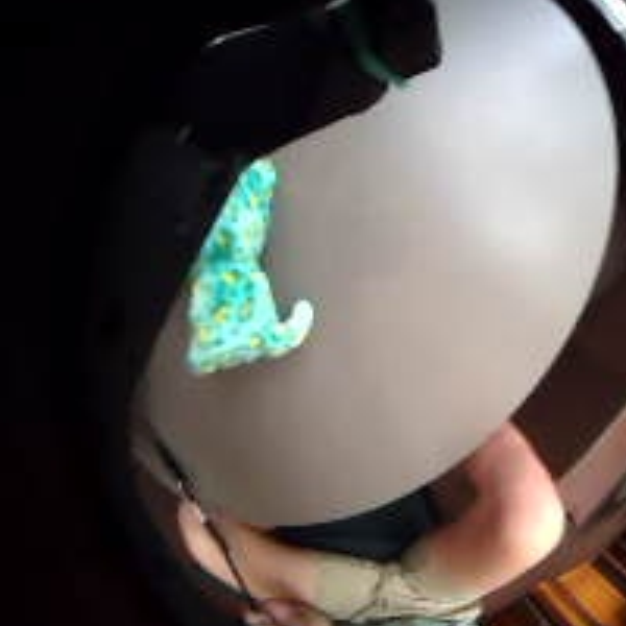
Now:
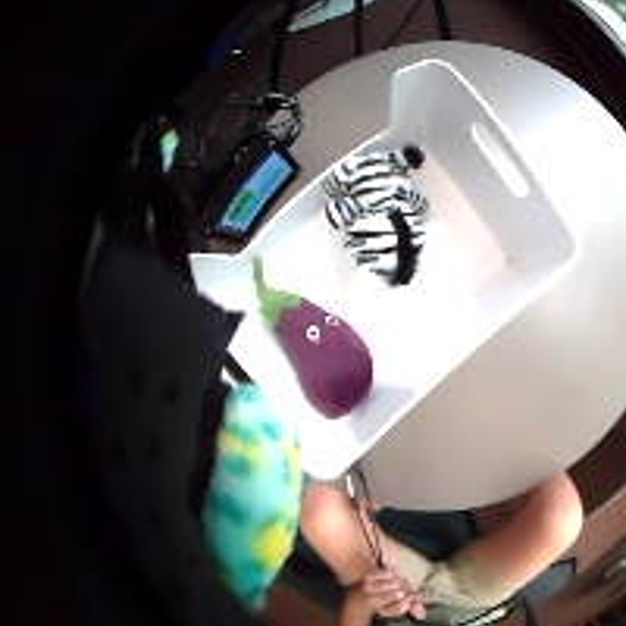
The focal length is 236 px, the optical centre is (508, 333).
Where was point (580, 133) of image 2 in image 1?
out of view
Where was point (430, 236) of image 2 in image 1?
out of view
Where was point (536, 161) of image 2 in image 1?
out of view
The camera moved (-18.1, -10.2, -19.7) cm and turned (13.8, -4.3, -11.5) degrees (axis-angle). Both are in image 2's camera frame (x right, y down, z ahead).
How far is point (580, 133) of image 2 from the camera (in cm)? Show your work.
Match in image 1: out of view, so can't triangulate
Depth ≈ 35.8 cm
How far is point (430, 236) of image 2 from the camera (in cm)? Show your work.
Match in image 1: out of view, so can't triangulate
Depth ≈ 29.9 cm
